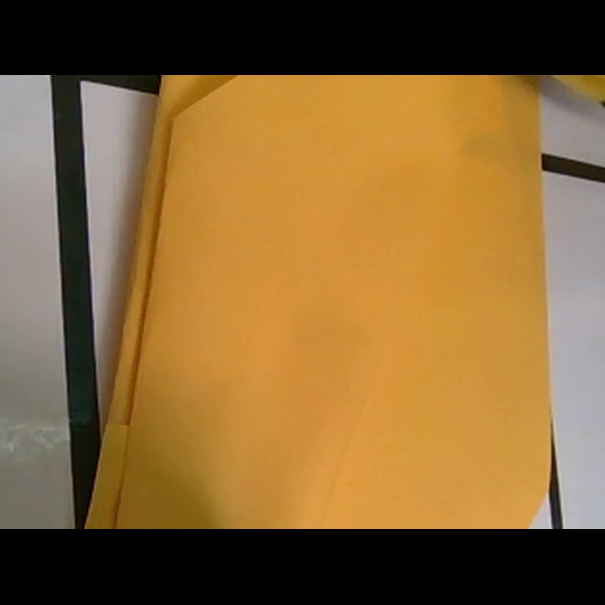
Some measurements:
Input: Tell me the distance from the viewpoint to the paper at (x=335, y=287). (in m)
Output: 0.114 meters
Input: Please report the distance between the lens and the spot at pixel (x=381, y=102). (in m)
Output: 0.123 meters
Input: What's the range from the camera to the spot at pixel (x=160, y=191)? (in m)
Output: 0.098 meters
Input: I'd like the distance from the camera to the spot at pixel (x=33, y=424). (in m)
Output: 0.083 meters
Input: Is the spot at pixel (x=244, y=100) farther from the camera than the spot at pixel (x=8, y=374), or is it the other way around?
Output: the spot at pixel (x=244, y=100)
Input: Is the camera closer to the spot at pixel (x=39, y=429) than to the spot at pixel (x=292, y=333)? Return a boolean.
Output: true
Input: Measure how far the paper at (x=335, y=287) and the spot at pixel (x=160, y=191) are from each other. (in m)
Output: 0.031 meters
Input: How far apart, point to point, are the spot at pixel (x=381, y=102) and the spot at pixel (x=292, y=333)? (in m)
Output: 0.042 meters
